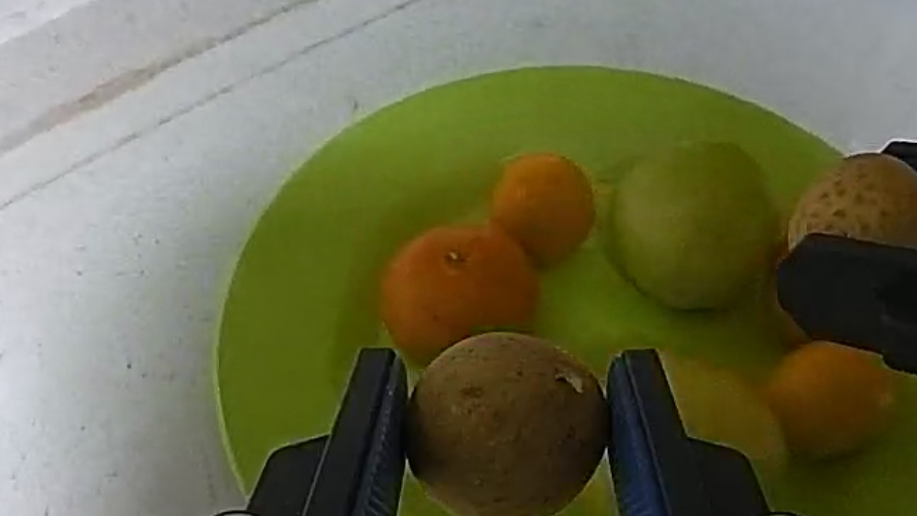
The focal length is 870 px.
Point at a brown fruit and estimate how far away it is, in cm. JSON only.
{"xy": [503, 420], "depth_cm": 10.7}
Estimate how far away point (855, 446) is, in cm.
21.0
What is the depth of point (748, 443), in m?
0.182
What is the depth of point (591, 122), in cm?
30.5
